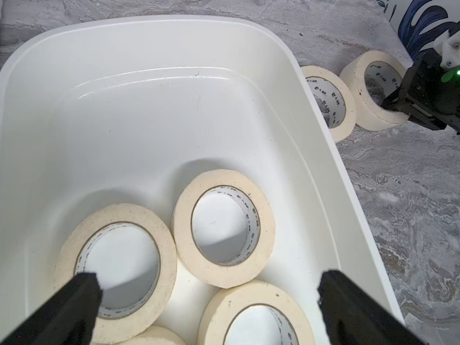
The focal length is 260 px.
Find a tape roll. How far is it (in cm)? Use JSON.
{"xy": [373, 75], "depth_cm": 43.8}
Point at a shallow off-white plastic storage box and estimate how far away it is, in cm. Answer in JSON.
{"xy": [132, 103], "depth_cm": 34.7}
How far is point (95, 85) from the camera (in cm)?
33.8
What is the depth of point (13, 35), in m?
0.349
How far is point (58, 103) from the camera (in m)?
0.316
